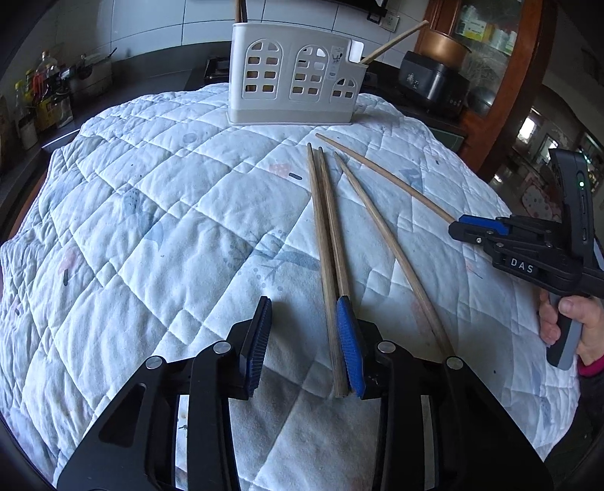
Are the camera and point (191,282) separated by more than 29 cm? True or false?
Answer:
False.
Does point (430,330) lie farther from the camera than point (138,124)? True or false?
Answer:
False.
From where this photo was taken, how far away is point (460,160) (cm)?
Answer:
36.0 cm.
